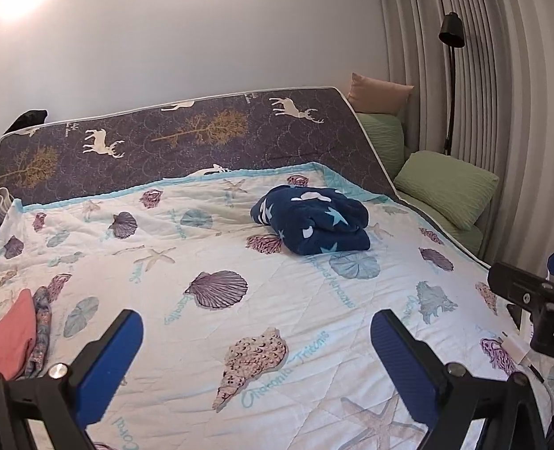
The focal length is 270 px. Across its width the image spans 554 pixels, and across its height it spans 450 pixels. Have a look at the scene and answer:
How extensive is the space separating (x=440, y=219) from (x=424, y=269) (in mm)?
581

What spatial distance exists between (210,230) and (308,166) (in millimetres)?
516

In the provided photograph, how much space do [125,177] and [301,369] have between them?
103.8cm

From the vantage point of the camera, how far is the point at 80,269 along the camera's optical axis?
57.6 cm

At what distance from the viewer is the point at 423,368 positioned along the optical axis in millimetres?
68

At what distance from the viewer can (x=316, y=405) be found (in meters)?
0.26

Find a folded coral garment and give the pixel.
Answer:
(11,339)

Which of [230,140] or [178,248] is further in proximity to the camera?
[230,140]

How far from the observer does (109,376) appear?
0.07 meters

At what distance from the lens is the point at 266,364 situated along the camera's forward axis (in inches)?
12.60

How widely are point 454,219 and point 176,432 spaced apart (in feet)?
3.76

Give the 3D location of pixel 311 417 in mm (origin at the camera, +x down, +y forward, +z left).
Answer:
(212, 246, -43)

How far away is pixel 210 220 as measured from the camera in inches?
34.98

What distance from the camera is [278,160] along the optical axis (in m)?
1.15

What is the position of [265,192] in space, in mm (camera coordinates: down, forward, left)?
(-122, 1005, 41)

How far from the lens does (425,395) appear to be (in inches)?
2.45

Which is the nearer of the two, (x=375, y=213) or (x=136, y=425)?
(x=136, y=425)

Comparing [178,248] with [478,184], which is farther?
[478,184]
